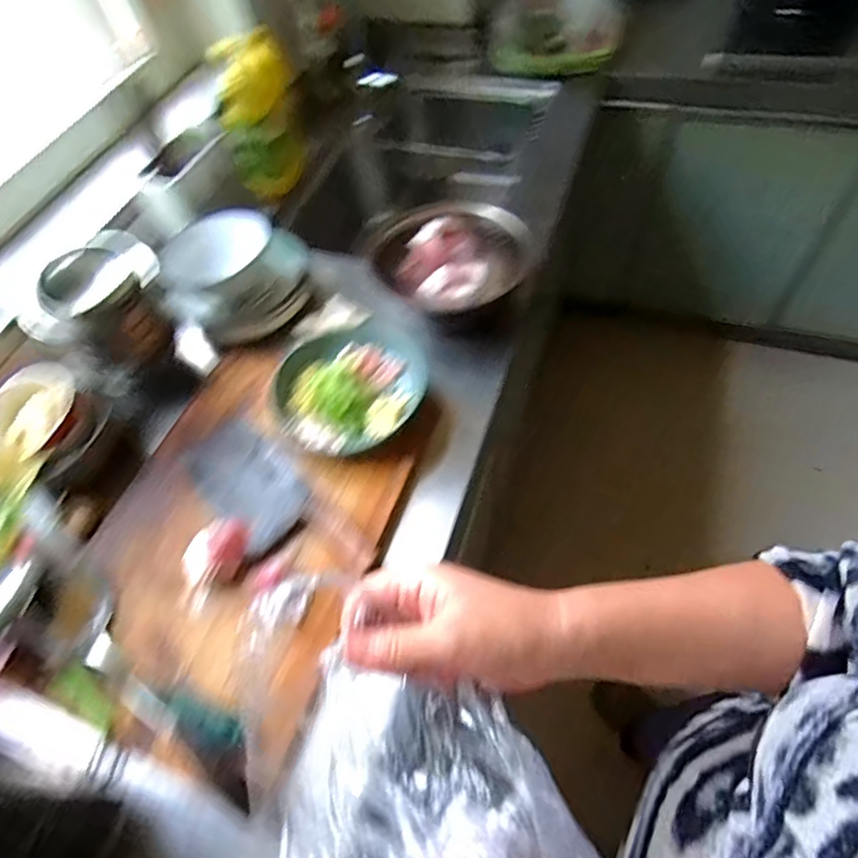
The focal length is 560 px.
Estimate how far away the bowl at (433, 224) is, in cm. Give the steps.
Endpoints: (365, 256), (531, 256)
Real span: about 24.9 cm
Span in pixels = 531 - 365 = 166 px
Distance = focal length * real span / span in pixels = 560 * 24.9 / 166 = 84.0 cm
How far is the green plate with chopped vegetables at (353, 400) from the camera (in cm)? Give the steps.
Endpoints: (270, 388), (428, 388)
Real span: about 20.2 cm
Span in pixels = 428 - 270 = 158 px
Distance = focal length * real span / span in pixels = 560 * 20.2 / 158 = 71.6 cm
